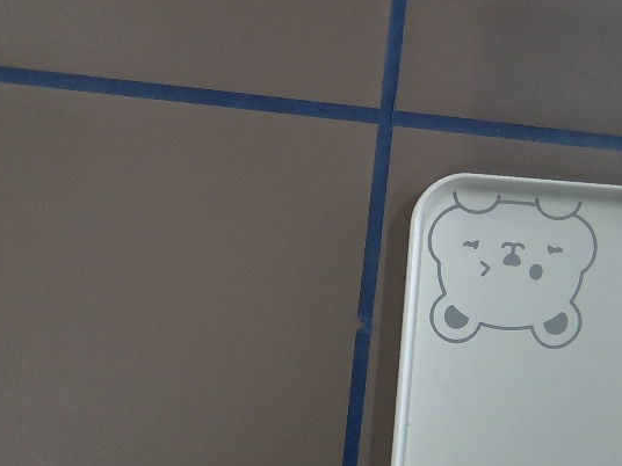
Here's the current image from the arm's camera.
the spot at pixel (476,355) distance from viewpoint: 35.5 cm
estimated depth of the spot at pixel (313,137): 34.8 cm
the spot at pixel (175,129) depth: 34.2 cm
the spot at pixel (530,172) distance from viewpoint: 35.7 cm
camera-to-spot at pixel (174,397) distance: 34.5 cm
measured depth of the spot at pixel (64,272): 33.9 cm
